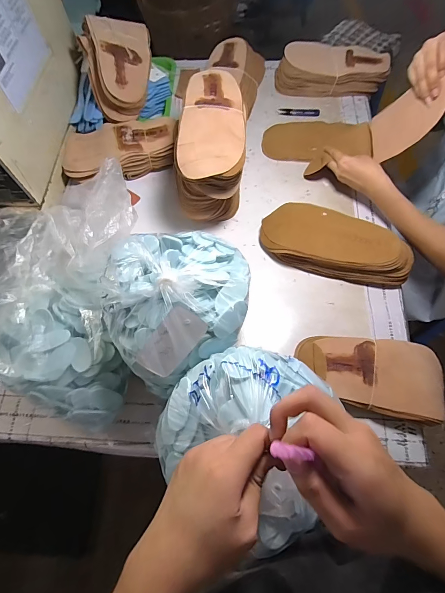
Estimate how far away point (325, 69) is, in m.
0.80
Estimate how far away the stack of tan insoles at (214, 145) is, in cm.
64.8
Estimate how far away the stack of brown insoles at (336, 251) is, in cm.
62.5
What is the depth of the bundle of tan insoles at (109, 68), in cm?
70.2
